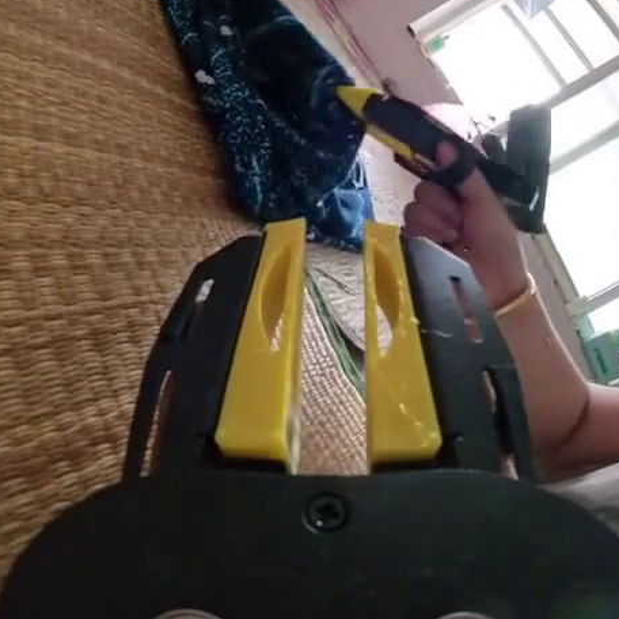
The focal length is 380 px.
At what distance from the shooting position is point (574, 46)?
4.586ft

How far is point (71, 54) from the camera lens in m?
0.171

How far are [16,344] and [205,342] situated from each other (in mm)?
91

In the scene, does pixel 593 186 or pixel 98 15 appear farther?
pixel 593 186

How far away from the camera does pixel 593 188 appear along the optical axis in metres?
1.566

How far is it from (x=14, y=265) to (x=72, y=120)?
3.67 inches

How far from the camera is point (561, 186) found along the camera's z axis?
164.8cm

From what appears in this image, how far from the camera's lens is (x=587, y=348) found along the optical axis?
157.4 centimetres

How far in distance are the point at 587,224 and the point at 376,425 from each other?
2.151 m

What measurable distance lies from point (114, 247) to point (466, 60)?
7.335 feet

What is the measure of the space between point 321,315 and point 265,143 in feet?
0.488

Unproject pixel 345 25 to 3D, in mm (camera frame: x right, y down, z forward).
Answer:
(177, -1509, 1660)

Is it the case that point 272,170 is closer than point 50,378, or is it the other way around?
point 50,378

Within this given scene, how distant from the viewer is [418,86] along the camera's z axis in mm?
1703

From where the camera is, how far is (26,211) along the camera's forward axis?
136 millimetres

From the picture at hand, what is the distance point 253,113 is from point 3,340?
24.9 cm

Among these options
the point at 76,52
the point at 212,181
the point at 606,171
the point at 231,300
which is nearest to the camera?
the point at 231,300

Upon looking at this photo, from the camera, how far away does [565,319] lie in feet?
5.419

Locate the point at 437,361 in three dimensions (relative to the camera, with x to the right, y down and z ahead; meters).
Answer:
(0.027, 0.012, 0.079)

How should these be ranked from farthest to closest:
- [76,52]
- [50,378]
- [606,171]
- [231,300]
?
[606,171], [76,52], [50,378], [231,300]

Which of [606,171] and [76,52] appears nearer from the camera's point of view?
[76,52]

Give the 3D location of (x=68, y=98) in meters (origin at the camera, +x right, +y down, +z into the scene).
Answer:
(-0.137, -0.107, 0.165)

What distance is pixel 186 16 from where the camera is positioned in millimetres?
270
